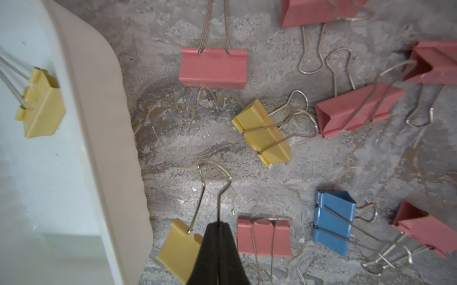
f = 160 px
- What depth does the camera see the blue clip at pixel column 337, row 201 at?
- Estimated at 0.139 m.
- How long is the blue clip at pixel column 337, row 201 physically?
- About 0.052 m.
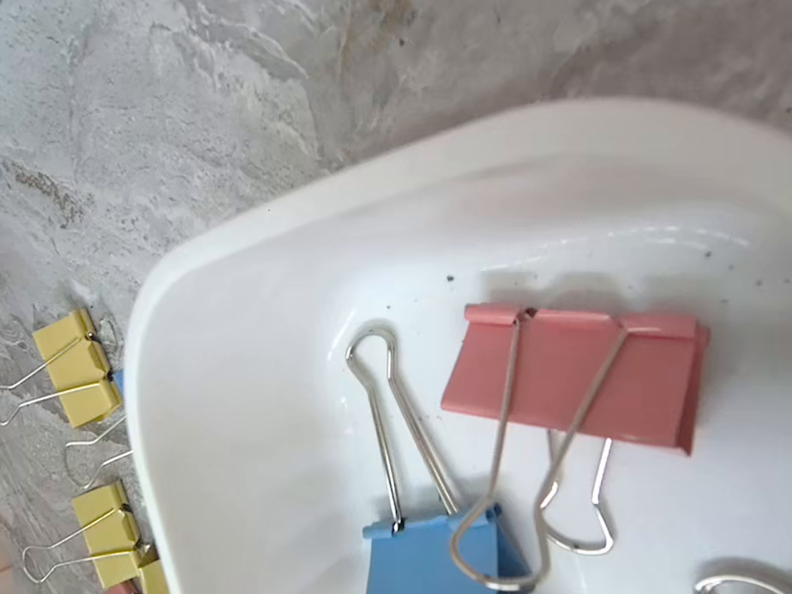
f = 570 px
- What depth does the camera see the pink clip at pixel column 642, row 407 at?
- Estimated at 0.109 m.
- How long is the pink clip at pixel column 642, row 407 physically?
- About 0.051 m.
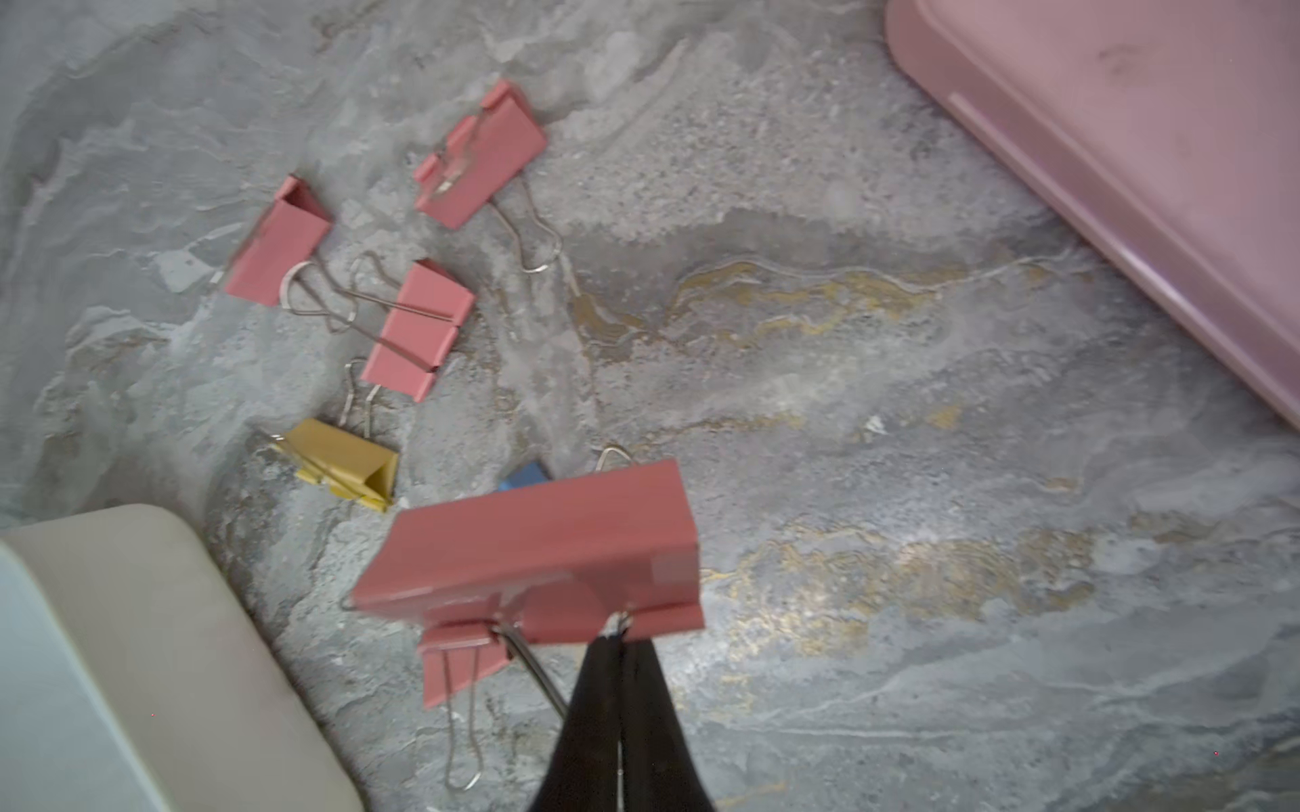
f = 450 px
- What depth does the camera see the pink clip at pixel column 291, row 227 at?
- Estimated at 0.192 m.
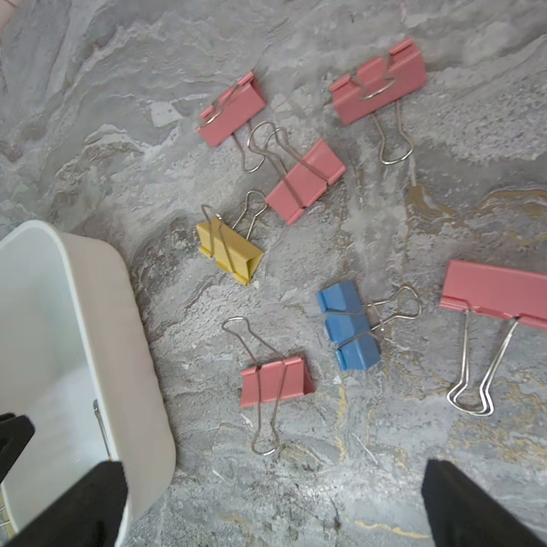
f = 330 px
- What depth does the camera see the blue clip at pixel column 340, row 303 at?
- Estimated at 0.203 m.
